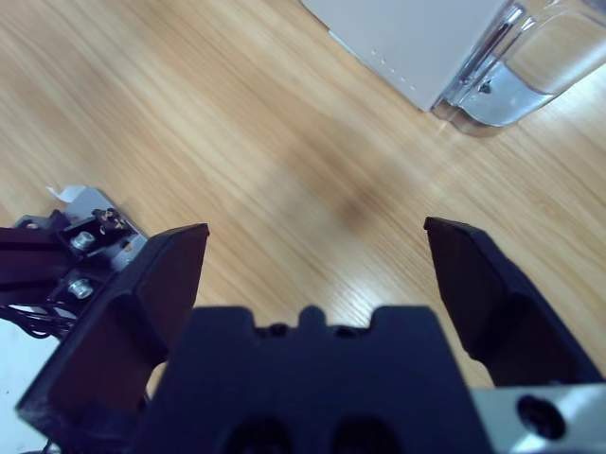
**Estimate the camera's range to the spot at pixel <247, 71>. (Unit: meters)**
0.280 m

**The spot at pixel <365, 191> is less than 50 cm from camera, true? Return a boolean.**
True

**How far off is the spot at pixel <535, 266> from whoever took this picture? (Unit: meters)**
0.258 m

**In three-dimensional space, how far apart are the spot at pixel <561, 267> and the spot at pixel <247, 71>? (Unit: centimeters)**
35.4 cm

